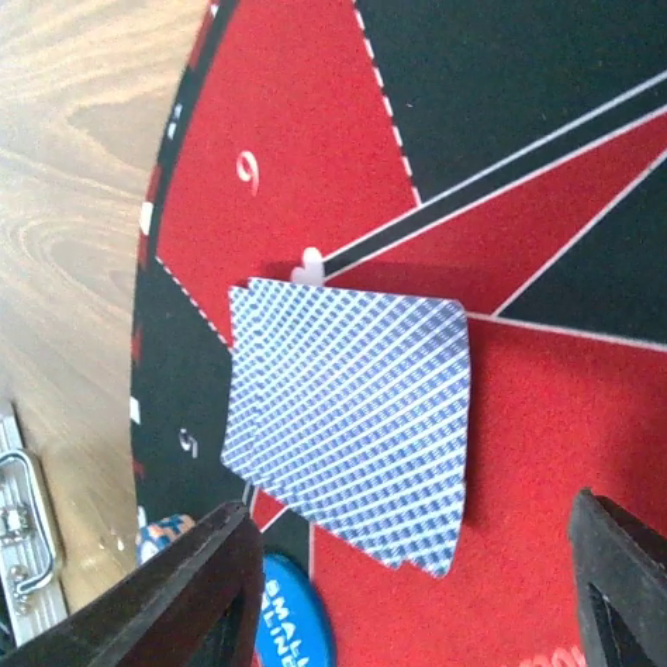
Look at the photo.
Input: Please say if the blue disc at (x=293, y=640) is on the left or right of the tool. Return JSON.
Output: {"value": "left"}
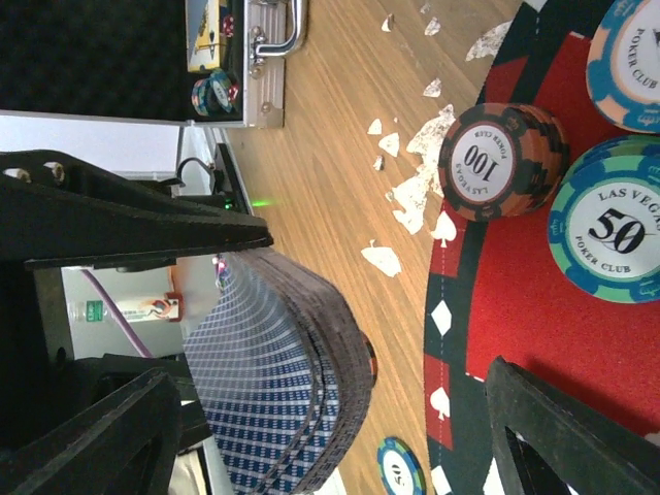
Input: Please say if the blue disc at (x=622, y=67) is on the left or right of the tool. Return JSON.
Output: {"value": "right"}
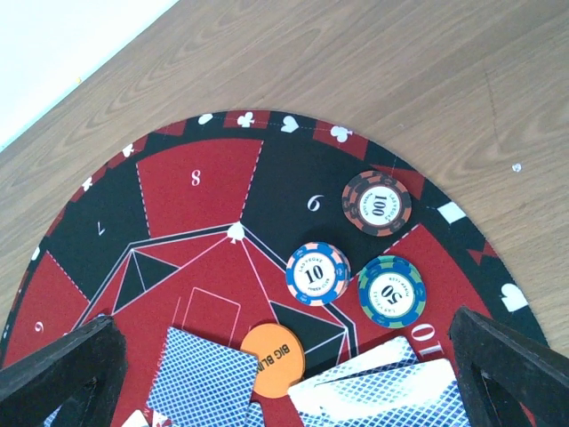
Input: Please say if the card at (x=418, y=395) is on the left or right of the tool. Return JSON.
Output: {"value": "right"}
